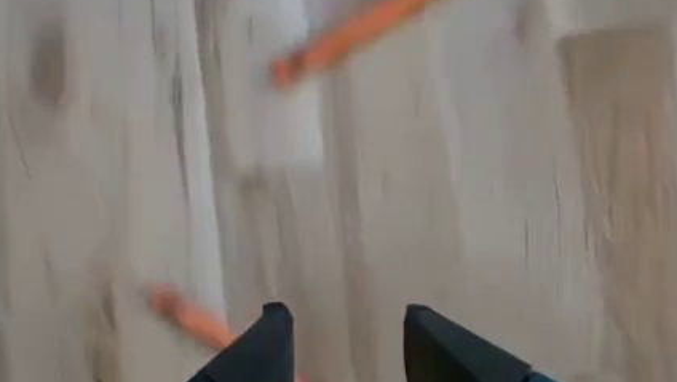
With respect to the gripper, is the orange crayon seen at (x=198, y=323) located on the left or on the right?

left

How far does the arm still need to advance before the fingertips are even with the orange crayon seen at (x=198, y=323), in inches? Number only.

3

